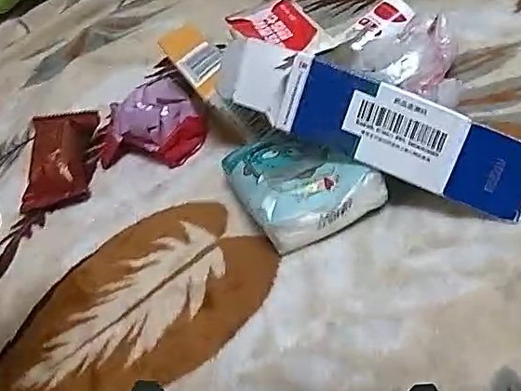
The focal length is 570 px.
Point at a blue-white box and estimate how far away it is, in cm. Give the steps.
Pixel: (414, 140)
Endpoints: (366, 163), (397, 87)
Size in the image = √((397 − 366)² + (163 − 87)²) = 82 px
Physical size ≈ 3.3 cm
Distance = focal length × physical size / size in the image = 570 × 3.3 / 82 = 22.9 cm
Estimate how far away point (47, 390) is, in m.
0.233
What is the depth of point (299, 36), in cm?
30.3
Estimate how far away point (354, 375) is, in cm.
19.6
